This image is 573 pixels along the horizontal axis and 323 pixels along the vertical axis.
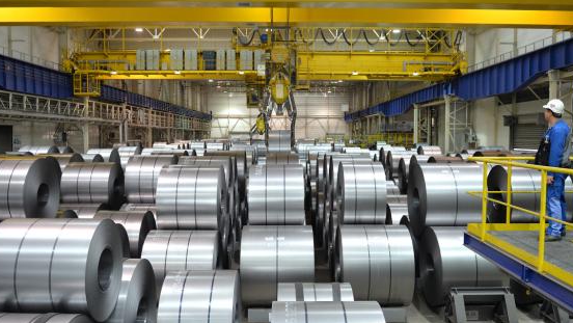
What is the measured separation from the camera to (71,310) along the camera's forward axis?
11.3ft

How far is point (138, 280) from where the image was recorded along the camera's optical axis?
4409 mm

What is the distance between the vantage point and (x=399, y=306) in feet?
18.4

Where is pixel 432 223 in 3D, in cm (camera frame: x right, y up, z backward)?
(208, -89, -628)

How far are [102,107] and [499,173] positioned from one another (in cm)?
2075

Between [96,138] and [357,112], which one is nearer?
[96,138]

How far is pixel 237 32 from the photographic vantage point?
20867 mm

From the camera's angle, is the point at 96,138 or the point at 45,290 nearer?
the point at 45,290

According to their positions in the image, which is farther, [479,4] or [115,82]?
[115,82]

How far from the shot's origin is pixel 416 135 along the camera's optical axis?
82.1 ft

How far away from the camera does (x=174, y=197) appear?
5.97m

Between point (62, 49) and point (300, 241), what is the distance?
20876mm

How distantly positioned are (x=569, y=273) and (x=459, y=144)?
1959cm

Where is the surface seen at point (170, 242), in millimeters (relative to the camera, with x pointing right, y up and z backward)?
(-1431, -1002, -5481)

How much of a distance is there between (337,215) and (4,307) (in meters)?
4.70

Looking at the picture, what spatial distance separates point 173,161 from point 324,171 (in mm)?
3165

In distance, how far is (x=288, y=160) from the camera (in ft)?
30.4

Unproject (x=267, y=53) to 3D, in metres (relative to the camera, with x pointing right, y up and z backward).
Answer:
(-0.56, 3.18, -12.97)

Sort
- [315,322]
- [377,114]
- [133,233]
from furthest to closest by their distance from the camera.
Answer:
[377,114] > [133,233] > [315,322]

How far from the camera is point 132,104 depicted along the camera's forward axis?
90.2ft

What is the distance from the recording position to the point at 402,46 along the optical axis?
102 feet

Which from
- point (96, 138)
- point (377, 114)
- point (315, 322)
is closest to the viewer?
point (315, 322)

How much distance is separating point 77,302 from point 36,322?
0.38 meters
